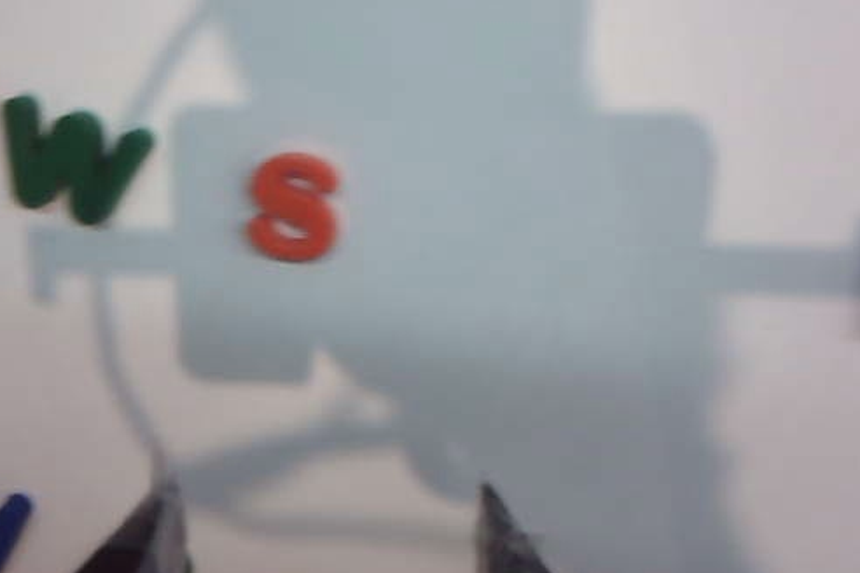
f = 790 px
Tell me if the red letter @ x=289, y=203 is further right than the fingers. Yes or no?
no
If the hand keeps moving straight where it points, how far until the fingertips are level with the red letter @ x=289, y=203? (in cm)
Around 8.5 centimeters to go.
